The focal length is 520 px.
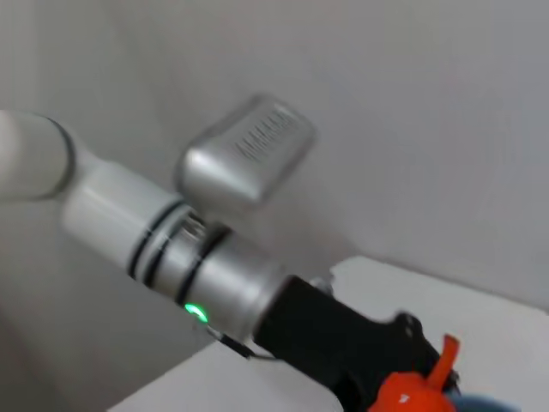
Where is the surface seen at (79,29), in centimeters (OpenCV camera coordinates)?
(-36.6, -32.4, 95.7)

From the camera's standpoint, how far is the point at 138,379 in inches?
47.73

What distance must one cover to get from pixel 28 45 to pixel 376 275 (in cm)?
73.6

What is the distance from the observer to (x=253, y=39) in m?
0.754

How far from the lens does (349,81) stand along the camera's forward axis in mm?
631

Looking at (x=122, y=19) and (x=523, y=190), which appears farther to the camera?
(x=122, y=19)

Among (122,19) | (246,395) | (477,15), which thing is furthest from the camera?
(122,19)

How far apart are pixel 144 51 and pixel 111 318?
1.855 ft

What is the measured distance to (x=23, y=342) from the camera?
3.617 feet

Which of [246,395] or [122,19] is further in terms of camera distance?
[122,19]

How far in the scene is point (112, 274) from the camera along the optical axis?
1.086 m

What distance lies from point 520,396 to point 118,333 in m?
0.889

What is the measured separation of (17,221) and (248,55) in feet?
1.835

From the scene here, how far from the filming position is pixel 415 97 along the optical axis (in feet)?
1.838

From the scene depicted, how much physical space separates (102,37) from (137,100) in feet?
0.432

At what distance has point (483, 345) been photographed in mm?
556

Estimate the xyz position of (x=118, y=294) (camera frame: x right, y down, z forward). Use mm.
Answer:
(-343, 186, 1110)

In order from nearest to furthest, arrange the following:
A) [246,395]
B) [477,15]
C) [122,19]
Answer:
[477,15] < [246,395] < [122,19]

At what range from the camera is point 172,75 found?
40.44 inches

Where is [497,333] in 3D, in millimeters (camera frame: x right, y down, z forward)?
(234, 136, 564)

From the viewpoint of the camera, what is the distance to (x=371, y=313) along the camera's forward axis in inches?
27.35

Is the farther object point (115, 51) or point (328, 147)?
point (115, 51)

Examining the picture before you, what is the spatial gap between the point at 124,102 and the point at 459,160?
710 mm
